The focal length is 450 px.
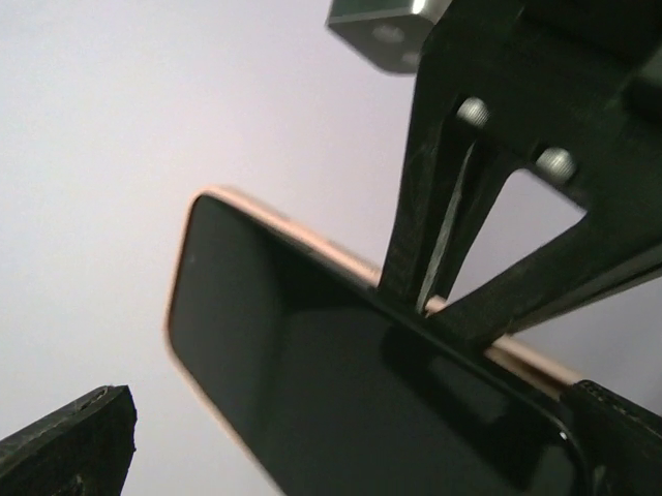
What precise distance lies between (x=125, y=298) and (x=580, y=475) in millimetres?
354

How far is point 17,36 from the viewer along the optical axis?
35.9 centimetres

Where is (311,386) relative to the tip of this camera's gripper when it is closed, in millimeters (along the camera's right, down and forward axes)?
(-8, 4, 29)

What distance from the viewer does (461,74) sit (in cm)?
9.4

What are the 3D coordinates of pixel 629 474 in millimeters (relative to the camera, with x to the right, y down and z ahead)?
(48, 37, 72)

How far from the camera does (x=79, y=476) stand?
79 millimetres

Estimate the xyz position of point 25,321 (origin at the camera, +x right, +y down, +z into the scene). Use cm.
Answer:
(-24.2, 5.8, 35.3)

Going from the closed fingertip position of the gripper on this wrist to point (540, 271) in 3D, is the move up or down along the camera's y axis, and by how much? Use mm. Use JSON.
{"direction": "up", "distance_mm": 29}

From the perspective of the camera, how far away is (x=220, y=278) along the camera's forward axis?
14.9cm

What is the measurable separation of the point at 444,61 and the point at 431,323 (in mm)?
59

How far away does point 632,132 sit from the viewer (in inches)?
2.90

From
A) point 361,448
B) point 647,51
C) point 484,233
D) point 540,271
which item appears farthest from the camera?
point 484,233

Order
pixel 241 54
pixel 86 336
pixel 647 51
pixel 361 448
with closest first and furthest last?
pixel 647 51 < pixel 361 448 < pixel 86 336 < pixel 241 54

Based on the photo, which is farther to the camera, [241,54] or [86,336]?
[241,54]

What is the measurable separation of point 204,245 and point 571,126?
117mm

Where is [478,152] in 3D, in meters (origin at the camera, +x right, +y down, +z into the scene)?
(0.037, -0.024, 0.113)

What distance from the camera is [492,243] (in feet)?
1.374

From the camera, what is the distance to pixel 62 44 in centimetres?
36.5

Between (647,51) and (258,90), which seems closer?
(647,51)

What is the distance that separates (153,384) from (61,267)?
0.394ft

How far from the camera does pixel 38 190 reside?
358mm

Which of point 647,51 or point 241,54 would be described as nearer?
point 647,51

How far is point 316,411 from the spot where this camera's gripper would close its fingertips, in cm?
3.1

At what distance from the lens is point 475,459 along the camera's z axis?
9.6 centimetres

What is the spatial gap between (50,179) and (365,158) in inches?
10.29

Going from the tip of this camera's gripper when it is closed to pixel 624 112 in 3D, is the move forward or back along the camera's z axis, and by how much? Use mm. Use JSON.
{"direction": "back", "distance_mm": 22}
